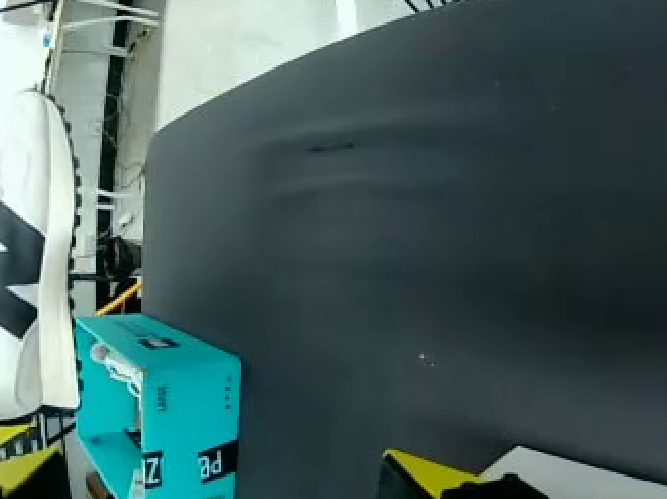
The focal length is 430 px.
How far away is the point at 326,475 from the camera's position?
47.3cm

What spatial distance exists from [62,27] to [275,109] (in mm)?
2707

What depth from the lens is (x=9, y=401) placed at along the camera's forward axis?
25.4cm

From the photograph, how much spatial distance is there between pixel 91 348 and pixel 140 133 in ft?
7.98

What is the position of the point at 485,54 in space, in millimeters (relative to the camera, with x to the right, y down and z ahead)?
(153, -182, 359)

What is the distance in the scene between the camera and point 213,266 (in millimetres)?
661

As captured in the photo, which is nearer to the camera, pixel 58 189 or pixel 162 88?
pixel 58 189

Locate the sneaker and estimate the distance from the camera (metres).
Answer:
(13, 266), 0.262 metres

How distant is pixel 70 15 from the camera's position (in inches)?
104.35

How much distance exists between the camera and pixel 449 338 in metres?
0.38

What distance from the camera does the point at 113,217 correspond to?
3097mm

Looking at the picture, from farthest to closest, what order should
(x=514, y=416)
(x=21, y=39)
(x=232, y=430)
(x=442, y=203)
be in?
(x=21, y=39) > (x=232, y=430) > (x=442, y=203) > (x=514, y=416)

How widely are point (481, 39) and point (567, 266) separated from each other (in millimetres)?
215

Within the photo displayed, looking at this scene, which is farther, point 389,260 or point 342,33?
point 342,33

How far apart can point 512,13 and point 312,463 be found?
54.4 cm

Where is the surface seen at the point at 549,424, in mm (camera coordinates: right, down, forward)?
(190, 133, 308)

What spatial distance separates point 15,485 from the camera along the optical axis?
59 millimetres

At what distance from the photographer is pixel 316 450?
0.49 m
